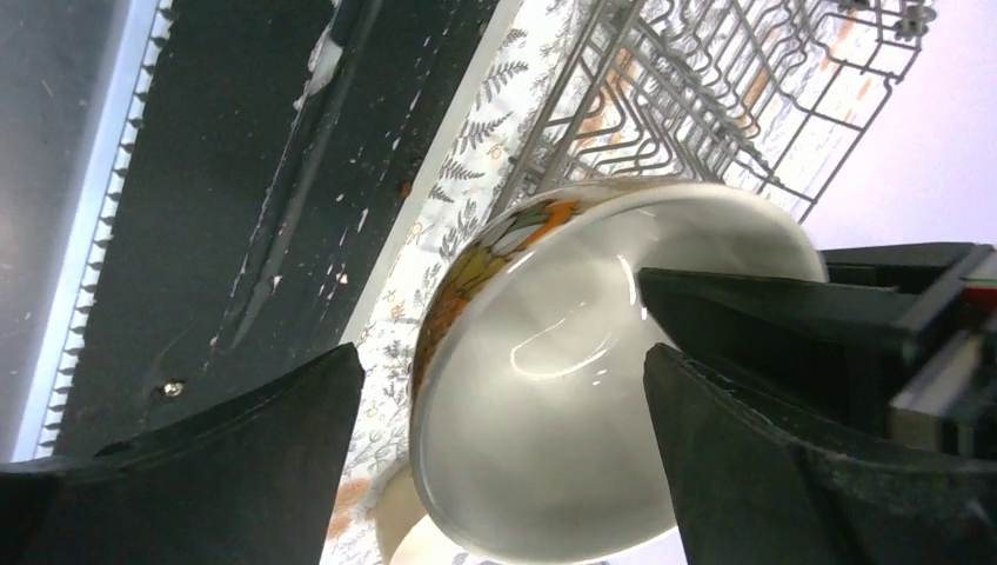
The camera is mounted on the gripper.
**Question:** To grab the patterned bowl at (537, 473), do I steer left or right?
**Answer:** Looks like right.

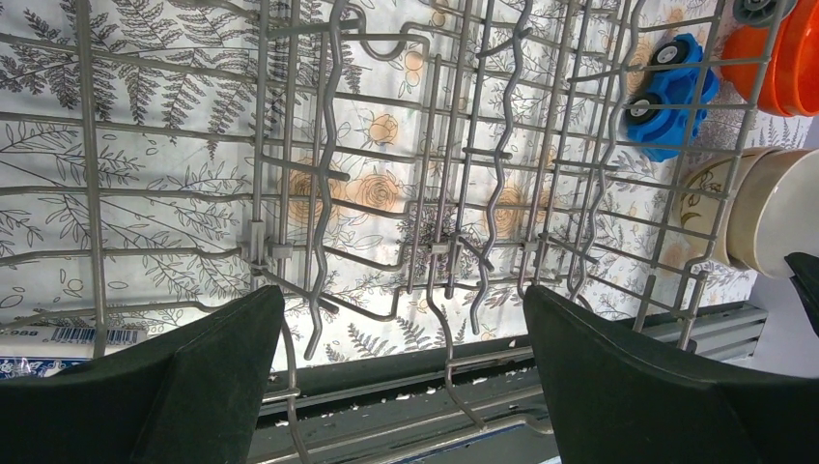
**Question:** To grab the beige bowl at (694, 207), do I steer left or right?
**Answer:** Looks like right.

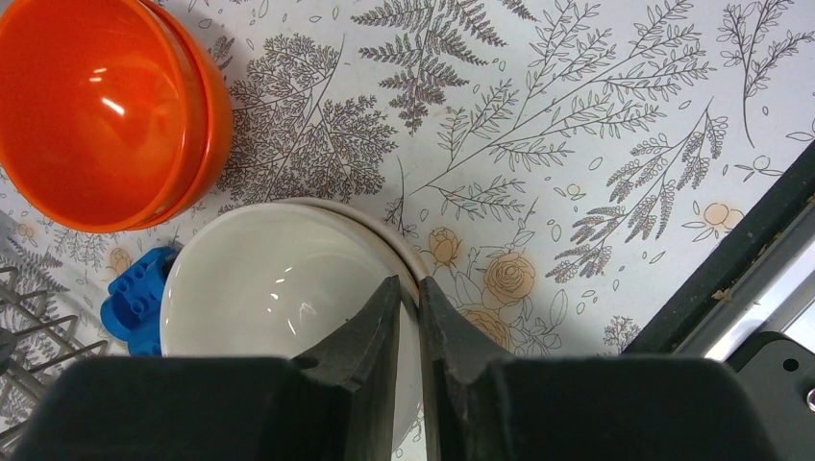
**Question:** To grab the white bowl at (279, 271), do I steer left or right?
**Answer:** Looks like left.

